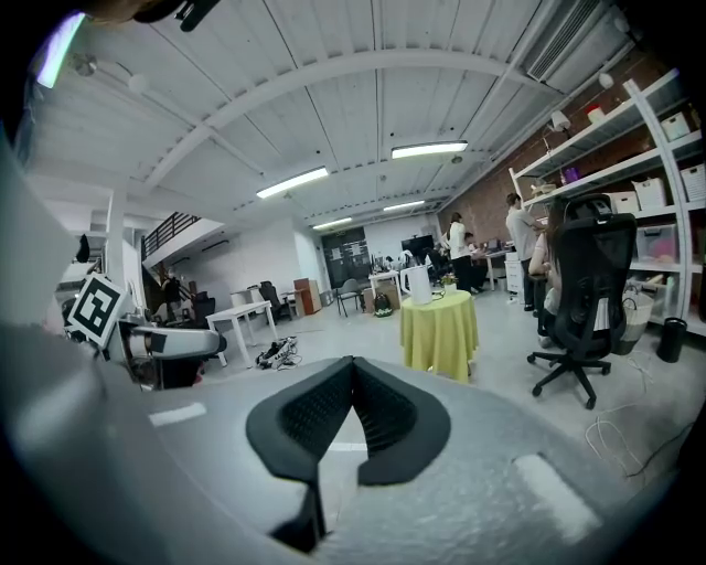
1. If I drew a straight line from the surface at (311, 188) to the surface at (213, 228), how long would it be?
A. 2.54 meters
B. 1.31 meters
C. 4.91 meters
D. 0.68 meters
A.
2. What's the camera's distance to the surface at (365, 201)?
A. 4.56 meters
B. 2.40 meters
A.
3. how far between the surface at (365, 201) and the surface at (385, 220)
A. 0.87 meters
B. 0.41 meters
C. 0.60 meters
A.
